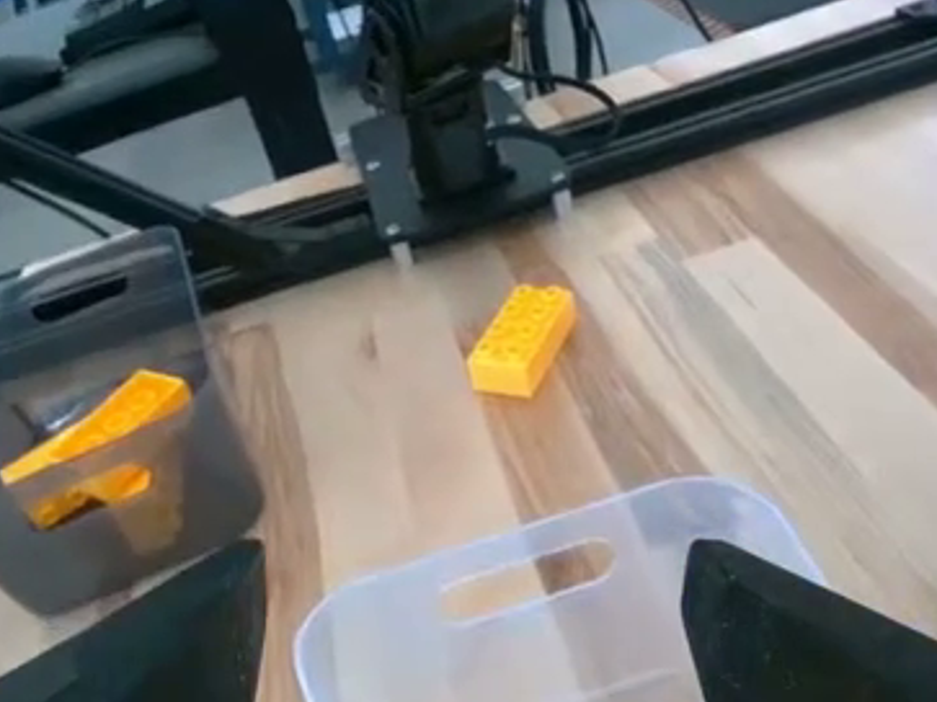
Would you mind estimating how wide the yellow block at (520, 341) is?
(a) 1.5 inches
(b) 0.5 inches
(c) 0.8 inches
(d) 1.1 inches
(a) 1.5 inches

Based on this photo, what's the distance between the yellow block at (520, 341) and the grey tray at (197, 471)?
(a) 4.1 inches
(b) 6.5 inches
(b) 6.5 inches

